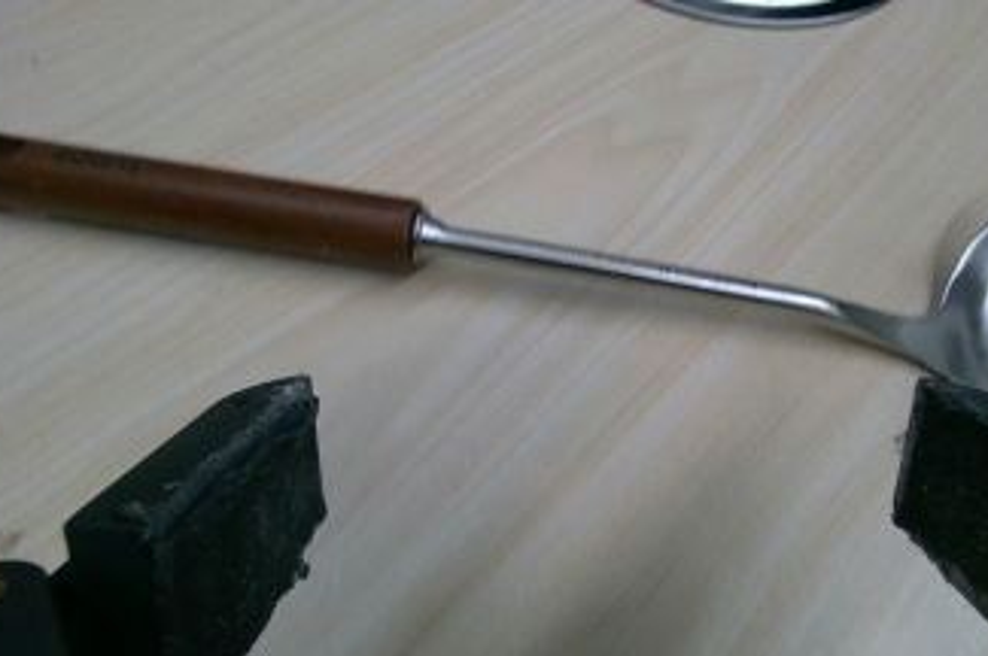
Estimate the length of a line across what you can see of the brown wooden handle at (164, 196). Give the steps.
Physical span ≈ 1.8 cm
Edge pixels: (159, 233), (170, 161)
Apparent span = √((170 − 159)² + (233 − 161)²) = 73 px
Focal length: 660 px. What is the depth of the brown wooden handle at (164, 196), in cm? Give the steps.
Depth = focal length × physical span ÷ apparent span = 660 × 1.8 ÷ 73 = 16.3 cm
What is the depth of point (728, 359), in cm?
16.3
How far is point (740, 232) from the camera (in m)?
0.18
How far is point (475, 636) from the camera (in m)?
0.13
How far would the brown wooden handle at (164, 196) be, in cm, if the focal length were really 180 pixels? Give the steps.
Depth = focal length × physical span ÷ apparent span = 180 × 1.8 ÷ 73 = 4.4 cm
